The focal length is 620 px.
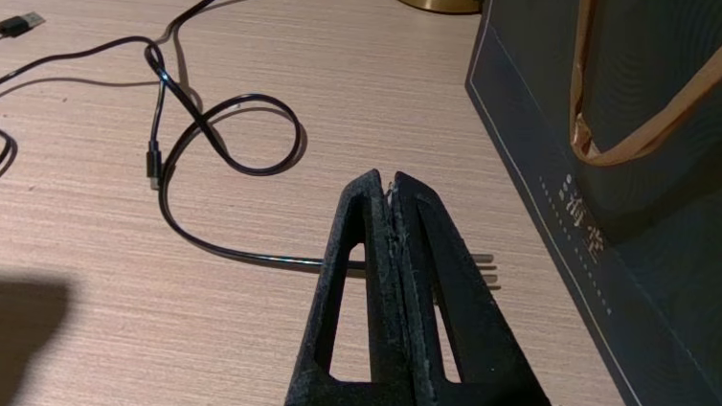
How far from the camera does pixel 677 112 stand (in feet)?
0.68

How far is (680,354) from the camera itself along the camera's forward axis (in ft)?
0.88

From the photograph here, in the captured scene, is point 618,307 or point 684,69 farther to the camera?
point 618,307

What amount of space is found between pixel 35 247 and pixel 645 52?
32.1 cm

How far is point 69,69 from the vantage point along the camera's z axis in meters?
0.45

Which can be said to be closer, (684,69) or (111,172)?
(684,69)

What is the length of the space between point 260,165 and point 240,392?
156 millimetres

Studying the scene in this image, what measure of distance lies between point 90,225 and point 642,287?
0.29m

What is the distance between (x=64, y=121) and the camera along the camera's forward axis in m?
0.41

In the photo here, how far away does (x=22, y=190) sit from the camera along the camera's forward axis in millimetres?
366

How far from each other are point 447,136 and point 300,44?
147 millimetres

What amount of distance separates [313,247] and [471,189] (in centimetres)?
11.2

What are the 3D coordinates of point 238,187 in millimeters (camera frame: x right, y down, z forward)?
(-76, -9, 381)

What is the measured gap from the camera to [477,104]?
0.44m

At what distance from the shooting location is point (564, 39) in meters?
0.32

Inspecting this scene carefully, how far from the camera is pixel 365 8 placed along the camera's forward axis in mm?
527

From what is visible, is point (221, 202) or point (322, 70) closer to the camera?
point (221, 202)

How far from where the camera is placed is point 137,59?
0.46 meters

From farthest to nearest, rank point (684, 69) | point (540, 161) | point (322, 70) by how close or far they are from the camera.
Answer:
point (322, 70), point (540, 161), point (684, 69)

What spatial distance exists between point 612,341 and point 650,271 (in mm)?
52

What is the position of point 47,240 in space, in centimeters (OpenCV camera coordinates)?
(-17.8, 2.2, 34.2)

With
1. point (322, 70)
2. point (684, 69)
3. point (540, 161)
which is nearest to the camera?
point (684, 69)

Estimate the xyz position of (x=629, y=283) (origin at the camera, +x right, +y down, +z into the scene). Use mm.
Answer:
(126, 38, 296)
